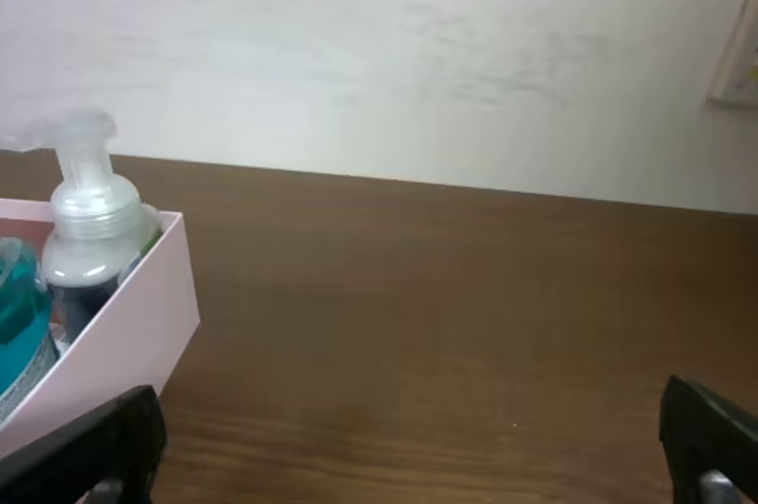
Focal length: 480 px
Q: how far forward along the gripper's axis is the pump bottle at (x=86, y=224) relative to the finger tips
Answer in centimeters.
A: 15.3 centimeters.
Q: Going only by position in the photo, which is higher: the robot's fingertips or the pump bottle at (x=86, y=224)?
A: The pump bottle at (x=86, y=224).
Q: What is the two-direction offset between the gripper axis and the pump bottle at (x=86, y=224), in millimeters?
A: 159 millimeters to the left and 26 millimeters down.
